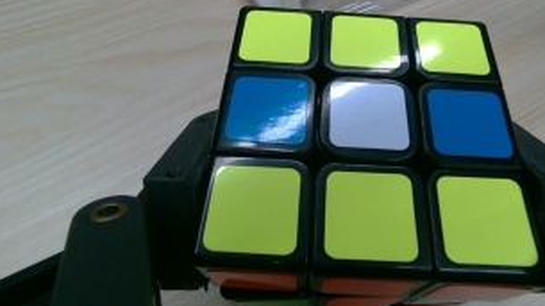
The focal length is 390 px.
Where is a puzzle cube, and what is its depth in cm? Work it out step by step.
Position in the image: (368, 217)
Endpoints: (211, 161), (520, 161)
Apparent span = 520 − 211 = 309 px
Real span ≈ 5.2 cm
Depth = focal length × real span ÷ apparent span = 390 × 5.2 ÷ 309 = 6.6 cm
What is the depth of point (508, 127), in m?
0.070
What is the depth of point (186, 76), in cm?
16.2
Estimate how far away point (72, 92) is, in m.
0.154
